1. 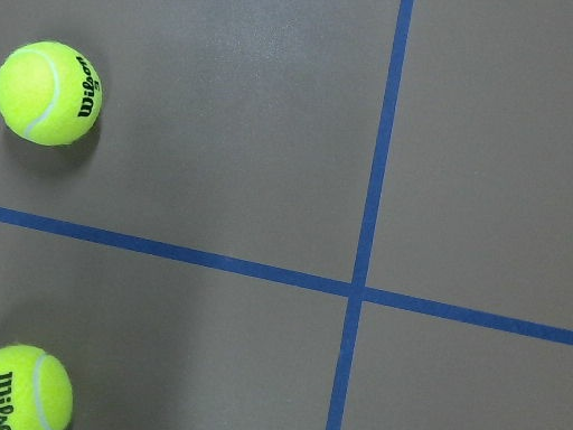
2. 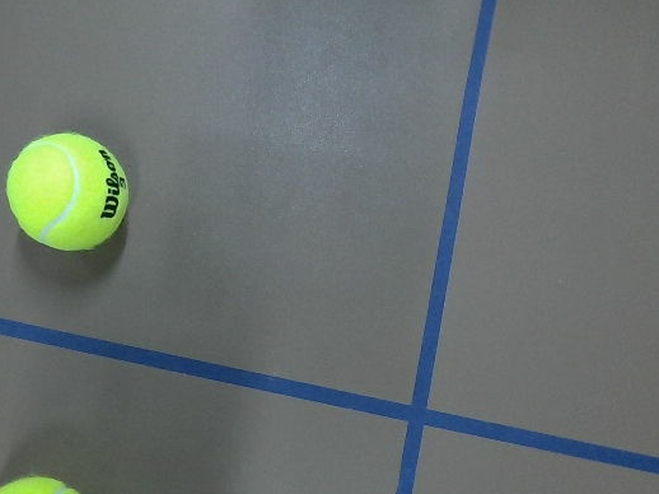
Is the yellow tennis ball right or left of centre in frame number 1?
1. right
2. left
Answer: 2
